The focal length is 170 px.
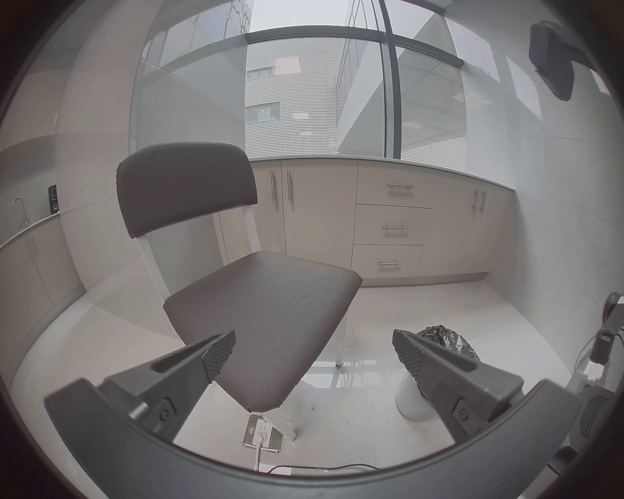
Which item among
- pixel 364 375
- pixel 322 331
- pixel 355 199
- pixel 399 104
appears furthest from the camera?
pixel 399 104

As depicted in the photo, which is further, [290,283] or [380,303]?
[380,303]

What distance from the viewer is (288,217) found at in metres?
0.872

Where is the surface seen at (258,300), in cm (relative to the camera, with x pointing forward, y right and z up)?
(33.4, -11.0, -10.3)

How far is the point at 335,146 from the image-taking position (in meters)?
1.194

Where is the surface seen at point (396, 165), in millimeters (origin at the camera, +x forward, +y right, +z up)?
(735, 428, 428)

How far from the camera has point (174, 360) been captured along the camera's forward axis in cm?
4.9

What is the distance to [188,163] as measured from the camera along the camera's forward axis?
32.5 centimetres

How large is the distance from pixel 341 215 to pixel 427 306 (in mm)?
770

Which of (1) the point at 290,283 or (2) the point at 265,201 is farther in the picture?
(2) the point at 265,201

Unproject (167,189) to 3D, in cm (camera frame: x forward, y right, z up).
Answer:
(29.1, -32.3, 13.7)

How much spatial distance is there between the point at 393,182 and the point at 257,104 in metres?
1.234

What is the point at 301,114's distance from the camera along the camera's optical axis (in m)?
1.088

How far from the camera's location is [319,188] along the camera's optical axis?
2.655 ft

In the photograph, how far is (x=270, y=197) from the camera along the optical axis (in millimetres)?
830

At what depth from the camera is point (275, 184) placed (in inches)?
31.61

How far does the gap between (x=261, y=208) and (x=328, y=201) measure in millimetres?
351

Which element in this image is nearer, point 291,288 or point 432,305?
point 291,288

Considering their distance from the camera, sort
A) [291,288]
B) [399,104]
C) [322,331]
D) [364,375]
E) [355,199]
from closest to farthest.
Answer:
[322,331] → [291,288] → [364,375] → [355,199] → [399,104]

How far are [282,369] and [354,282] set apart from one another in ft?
0.852

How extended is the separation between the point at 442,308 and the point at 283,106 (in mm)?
1830

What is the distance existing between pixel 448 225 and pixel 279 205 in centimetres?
99.8

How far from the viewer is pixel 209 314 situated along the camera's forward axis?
0.287 m
